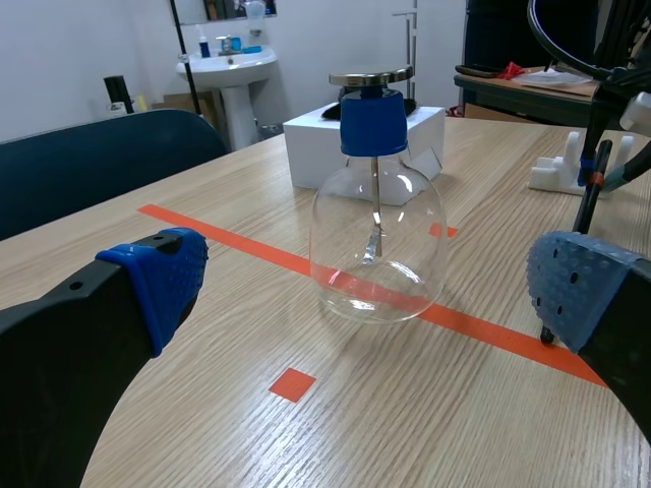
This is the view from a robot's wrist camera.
What distance is there between the surface at 396,247 and the surface at 246,39 in inches? Just the number. Answer: 104.4
What is the depth value of the surface at 396,247 in inches? Just the number. Answer: 8.8
I want to know how far the surface at 330,134 is from the camera. In inches, please. Just the number. Answer: 17.0
Compute the norm of the vector from the surface at 233,197 to the surface at 522,264. In inches, please. Just the number. Answer: 12.9
